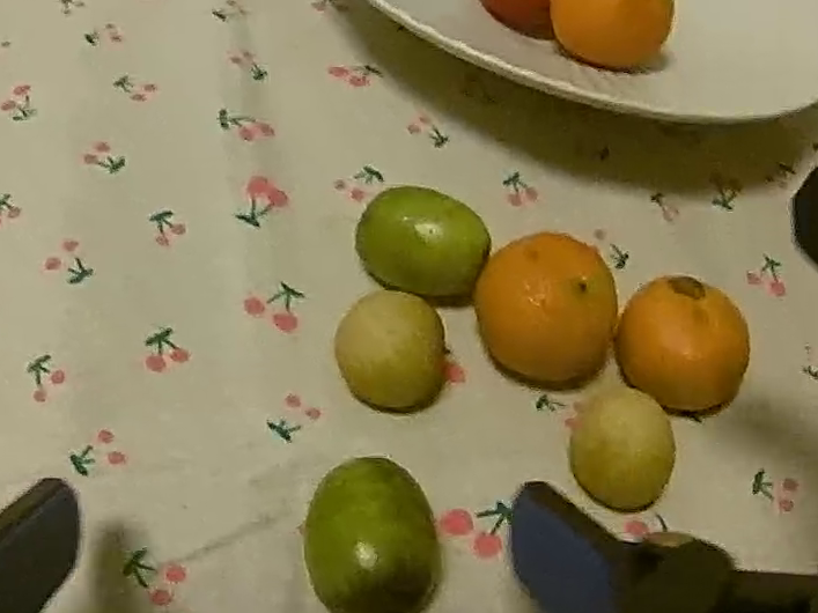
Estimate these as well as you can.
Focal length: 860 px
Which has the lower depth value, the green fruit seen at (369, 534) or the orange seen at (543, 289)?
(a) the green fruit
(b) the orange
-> a
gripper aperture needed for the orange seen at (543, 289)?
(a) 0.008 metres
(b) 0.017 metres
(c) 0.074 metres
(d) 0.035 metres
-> d
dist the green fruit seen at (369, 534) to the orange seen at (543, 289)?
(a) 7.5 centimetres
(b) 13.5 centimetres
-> a
